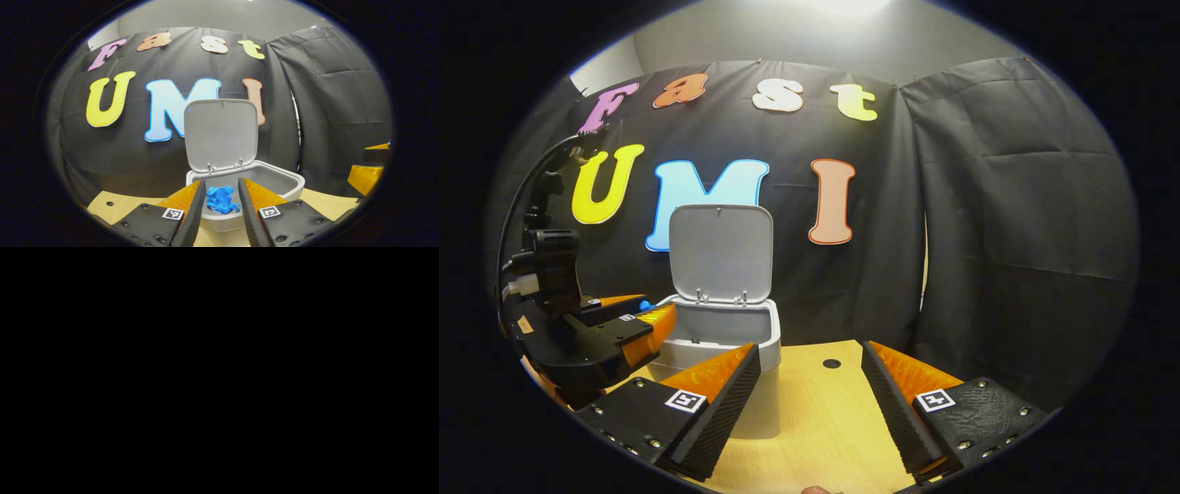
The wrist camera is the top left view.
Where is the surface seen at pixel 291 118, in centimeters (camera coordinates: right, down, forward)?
(59.2, -5.3, 81.9)

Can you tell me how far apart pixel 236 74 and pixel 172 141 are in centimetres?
60.9

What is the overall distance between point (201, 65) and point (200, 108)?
47.6 centimetres

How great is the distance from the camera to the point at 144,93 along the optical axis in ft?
1.583

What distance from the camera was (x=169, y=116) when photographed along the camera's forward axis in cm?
51.1

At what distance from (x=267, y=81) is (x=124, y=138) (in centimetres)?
106.7

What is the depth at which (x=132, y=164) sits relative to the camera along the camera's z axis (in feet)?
1.404

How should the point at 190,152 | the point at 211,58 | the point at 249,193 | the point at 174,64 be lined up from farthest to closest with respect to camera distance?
the point at 211,58 > the point at 174,64 > the point at 190,152 > the point at 249,193

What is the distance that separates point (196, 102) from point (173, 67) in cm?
43.2

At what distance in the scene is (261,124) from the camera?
2.427 feet

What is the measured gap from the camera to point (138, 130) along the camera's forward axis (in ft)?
1.510

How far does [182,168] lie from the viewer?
0.521 metres

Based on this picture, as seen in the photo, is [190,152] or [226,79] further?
[226,79]

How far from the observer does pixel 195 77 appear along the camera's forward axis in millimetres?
594

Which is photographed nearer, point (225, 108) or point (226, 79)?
point (225, 108)

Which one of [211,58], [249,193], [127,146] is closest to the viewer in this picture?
[249,193]

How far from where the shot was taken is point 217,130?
0.318m

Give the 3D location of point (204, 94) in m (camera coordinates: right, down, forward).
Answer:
(-0.078, -0.174, 0.585)

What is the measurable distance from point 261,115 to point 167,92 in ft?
1.924

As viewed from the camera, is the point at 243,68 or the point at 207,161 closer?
the point at 207,161

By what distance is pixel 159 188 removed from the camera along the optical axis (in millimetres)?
466

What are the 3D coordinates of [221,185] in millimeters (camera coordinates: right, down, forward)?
(6, 205, 293)

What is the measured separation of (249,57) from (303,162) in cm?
105.4
